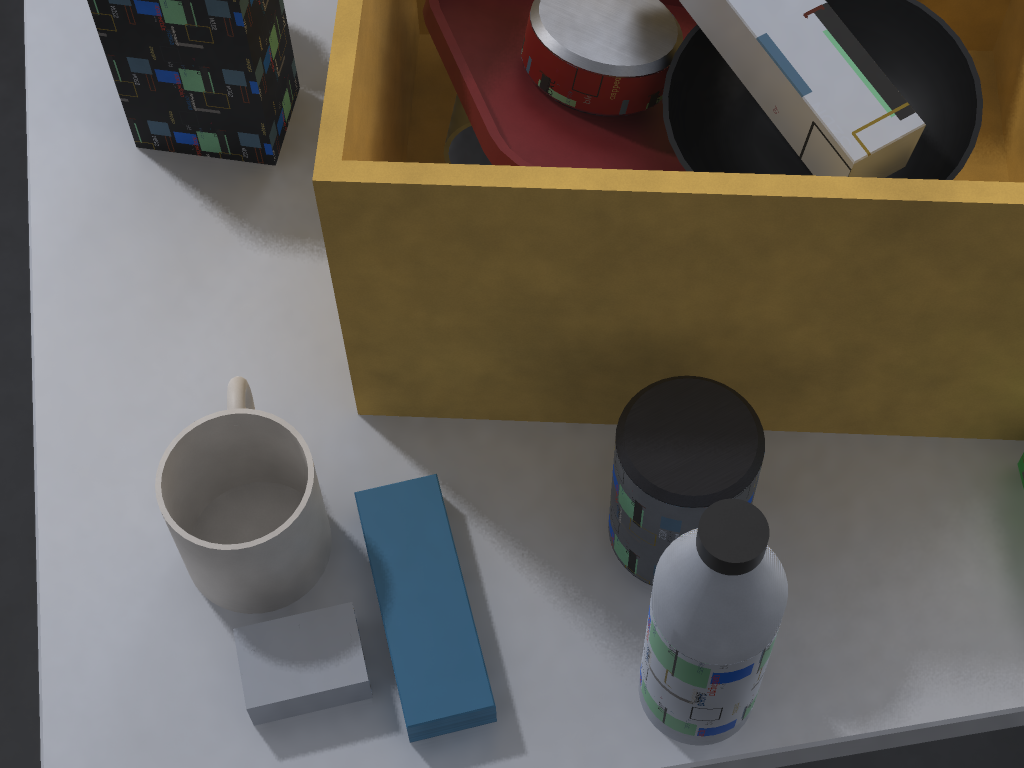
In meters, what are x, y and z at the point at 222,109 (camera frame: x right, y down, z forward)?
(-0.176, -0.166, 1.000)

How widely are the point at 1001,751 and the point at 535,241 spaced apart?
1.20 m

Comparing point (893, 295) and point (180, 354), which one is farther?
point (180, 354)

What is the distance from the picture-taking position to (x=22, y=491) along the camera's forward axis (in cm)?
194.8

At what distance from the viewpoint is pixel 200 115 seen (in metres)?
1.01

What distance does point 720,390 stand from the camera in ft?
2.71

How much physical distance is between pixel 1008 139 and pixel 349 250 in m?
0.46

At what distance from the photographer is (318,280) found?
99.6 cm

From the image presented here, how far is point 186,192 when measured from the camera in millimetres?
1031

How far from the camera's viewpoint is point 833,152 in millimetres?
817

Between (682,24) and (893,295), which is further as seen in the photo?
(682,24)

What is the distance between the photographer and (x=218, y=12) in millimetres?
924

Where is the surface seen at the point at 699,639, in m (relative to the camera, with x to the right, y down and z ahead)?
(0.083, 0.113, 0.730)

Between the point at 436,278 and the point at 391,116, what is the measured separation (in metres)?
0.17

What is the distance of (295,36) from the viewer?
3.594 ft

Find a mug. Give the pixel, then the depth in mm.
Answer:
[242,501], 917 mm

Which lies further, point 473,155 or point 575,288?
point 473,155

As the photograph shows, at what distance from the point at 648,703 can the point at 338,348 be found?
0.932 feet
